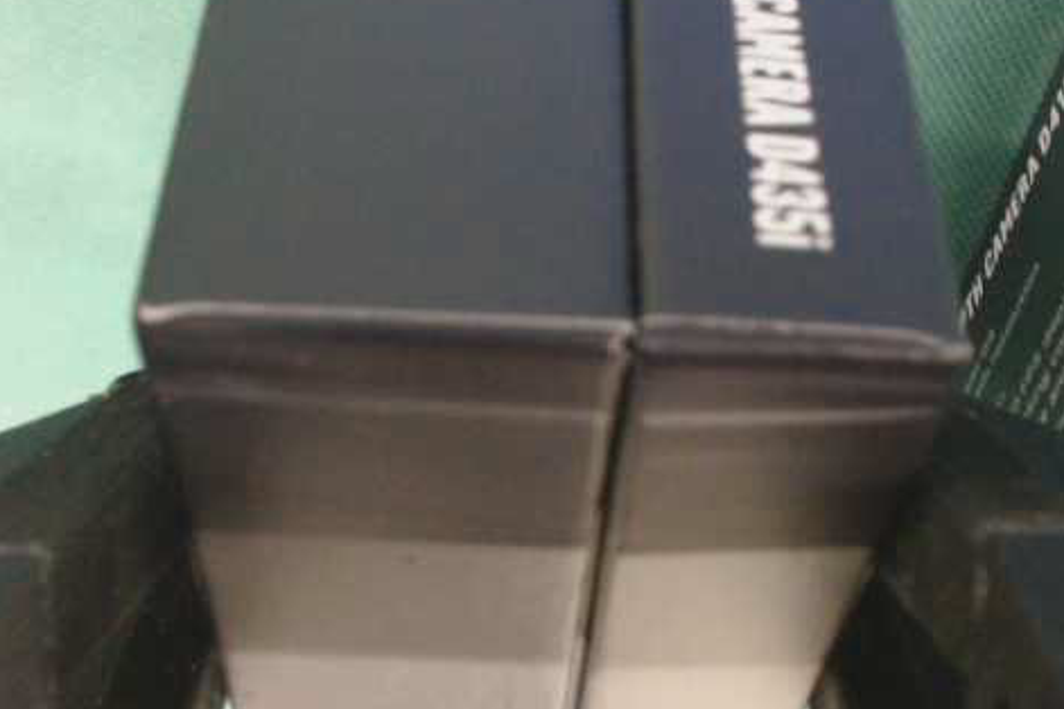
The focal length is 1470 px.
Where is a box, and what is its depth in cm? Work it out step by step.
Location: (502, 269)
Edges: (147, 270), (949, 270)
Size in the image = 949 − 147 = 802 px
Actual size ≈ 5.1 cm
Depth = focal length × actual size ÷ size in the image = 1470 × 5.1 ÷ 802 = 9.3 cm
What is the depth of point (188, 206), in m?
0.093
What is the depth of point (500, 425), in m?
0.097
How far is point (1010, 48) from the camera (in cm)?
21.2
